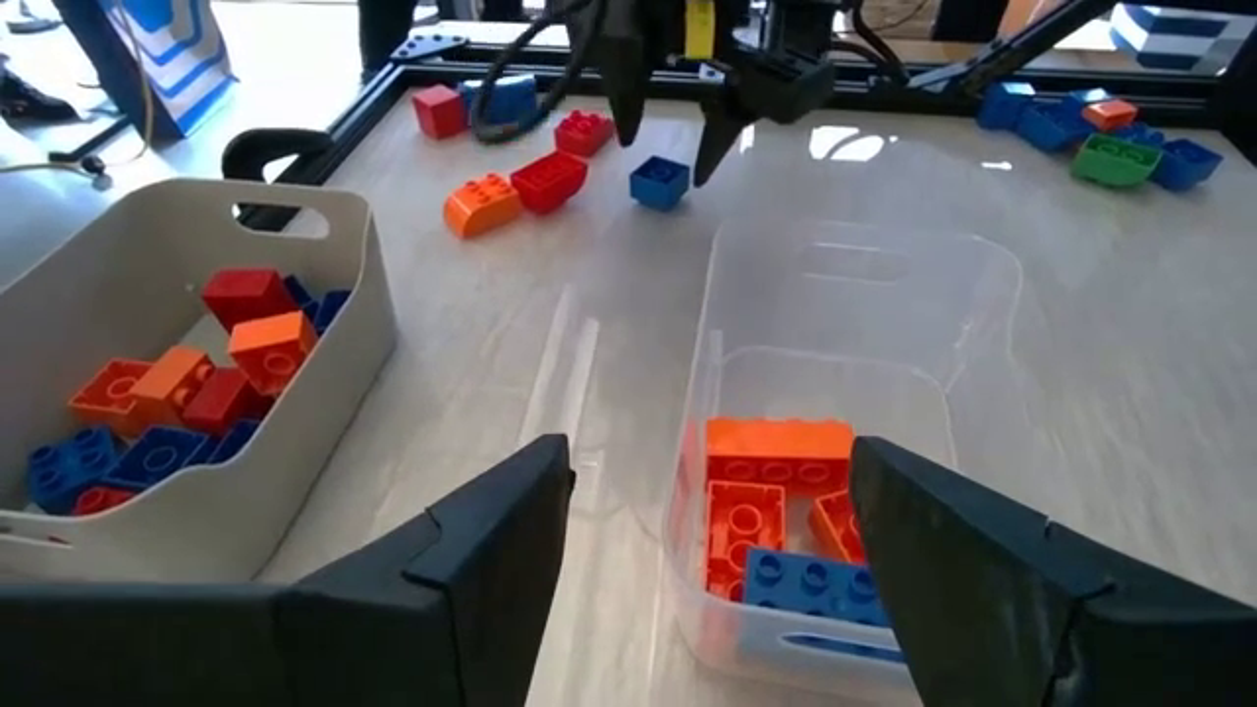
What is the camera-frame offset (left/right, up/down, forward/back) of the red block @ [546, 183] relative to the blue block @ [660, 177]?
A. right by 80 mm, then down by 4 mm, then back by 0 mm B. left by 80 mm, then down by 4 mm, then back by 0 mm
B.
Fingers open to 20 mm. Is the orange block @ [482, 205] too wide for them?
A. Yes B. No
A.
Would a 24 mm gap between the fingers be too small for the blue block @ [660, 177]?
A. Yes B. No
A.
